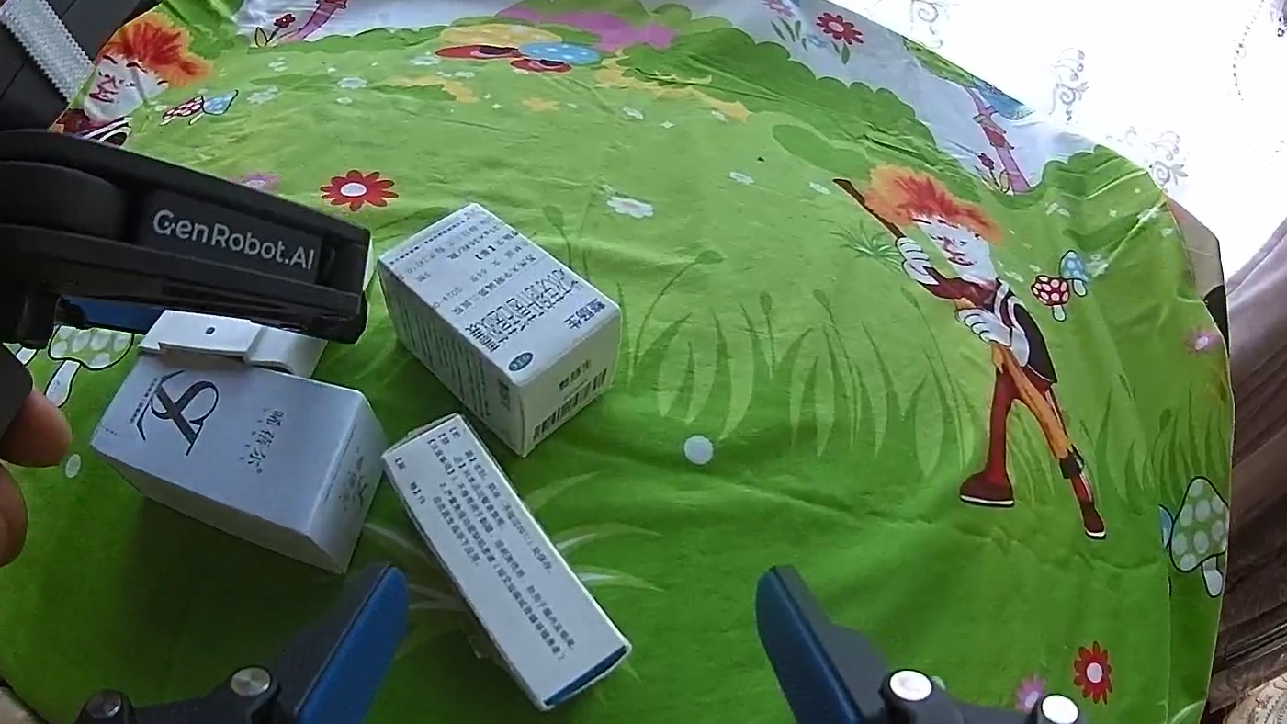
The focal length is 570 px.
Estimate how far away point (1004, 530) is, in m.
0.183
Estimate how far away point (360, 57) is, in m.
0.315
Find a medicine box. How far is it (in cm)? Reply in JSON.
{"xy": [502, 324], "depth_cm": 15.0}
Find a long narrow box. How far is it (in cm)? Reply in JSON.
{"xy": [502, 563], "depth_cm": 12.4}
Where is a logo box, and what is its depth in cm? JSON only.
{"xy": [244, 453], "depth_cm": 12.7}
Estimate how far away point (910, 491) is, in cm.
18.7
